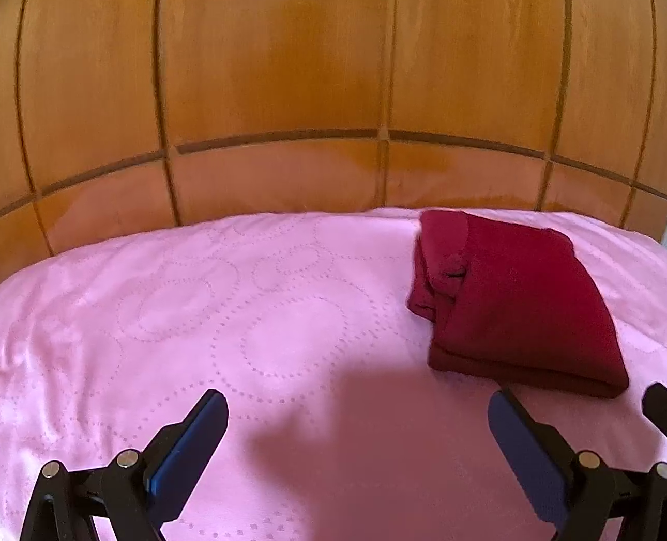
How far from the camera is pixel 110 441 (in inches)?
7.88

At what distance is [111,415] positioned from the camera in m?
0.222

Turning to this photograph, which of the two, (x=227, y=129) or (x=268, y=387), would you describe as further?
(x=227, y=129)

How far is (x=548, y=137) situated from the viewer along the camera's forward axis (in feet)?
1.709

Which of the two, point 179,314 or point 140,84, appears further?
point 140,84

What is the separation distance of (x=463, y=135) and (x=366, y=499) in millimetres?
580

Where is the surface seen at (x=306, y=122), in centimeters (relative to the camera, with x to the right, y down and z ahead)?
(-4.8, -25.0, 49.7)

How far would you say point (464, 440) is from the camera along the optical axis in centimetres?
20.7

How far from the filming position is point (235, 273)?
0.396 meters

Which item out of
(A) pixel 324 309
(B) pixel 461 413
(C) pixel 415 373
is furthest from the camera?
(A) pixel 324 309

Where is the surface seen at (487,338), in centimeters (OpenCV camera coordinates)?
(12.5, 5.4, 23.4)

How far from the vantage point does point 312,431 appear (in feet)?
0.724

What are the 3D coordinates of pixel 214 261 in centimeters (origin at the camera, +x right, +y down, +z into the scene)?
(-16.4, -1.5, 41.9)

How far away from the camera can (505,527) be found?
0.140m

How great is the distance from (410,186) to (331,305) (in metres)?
0.339

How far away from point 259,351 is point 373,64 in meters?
0.466

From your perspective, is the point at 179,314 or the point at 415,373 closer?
the point at 415,373

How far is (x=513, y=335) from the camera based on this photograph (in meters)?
0.233

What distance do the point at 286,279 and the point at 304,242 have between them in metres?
0.083

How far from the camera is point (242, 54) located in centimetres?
41.4

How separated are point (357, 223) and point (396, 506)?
0.394m

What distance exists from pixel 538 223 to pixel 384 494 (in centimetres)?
58.5

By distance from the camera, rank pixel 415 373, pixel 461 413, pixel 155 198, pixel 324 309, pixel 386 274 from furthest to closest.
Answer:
pixel 155 198
pixel 386 274
pixel 324 309
pixel 415 373
pixel 461 413
